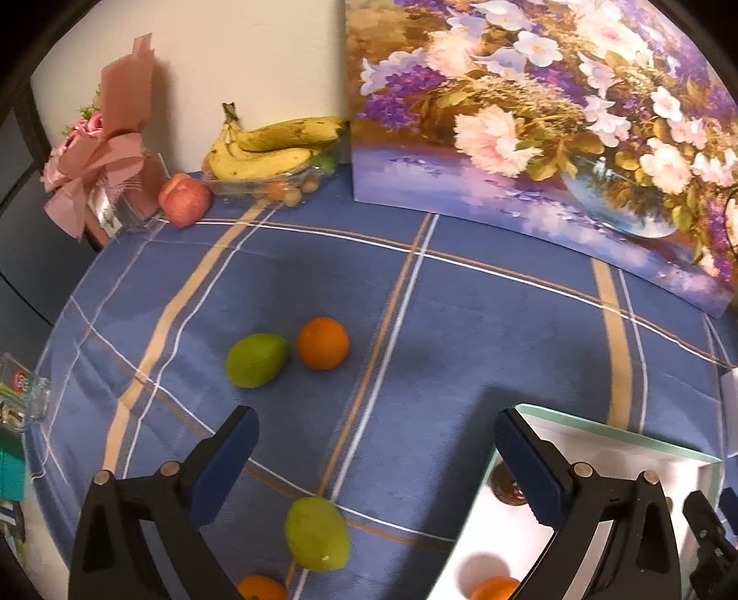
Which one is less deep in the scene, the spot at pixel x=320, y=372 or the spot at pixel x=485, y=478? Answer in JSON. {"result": "spot at pixel x=485, y=478"}
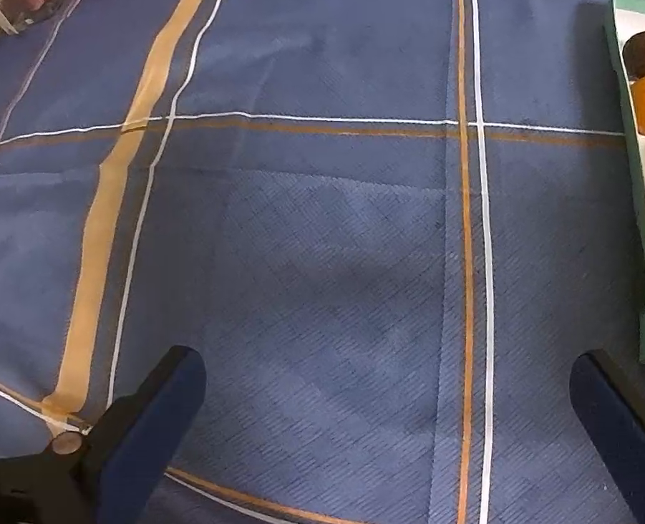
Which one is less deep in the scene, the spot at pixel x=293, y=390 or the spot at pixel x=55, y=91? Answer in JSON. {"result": "spot at pixel x=293, y=390"}
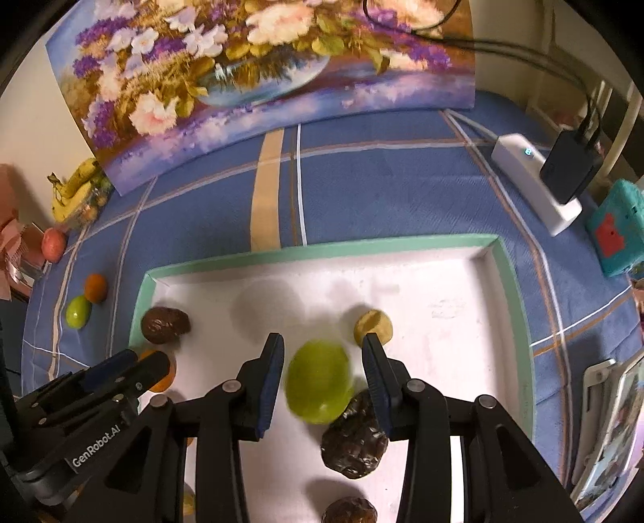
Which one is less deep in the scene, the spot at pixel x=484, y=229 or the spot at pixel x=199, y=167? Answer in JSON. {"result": "spot at pixel x=484, y=229"}
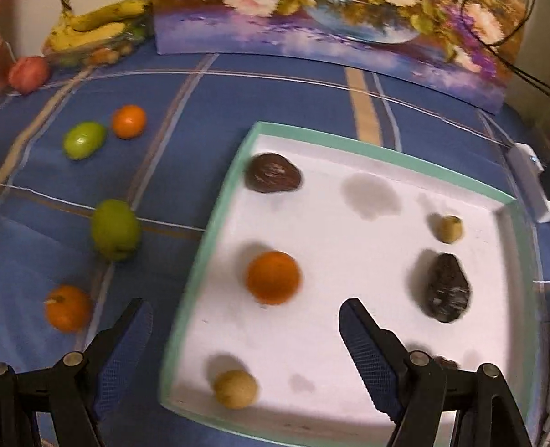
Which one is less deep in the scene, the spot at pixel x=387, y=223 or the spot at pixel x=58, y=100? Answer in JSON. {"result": "spot at pixel x=387, y=223"}
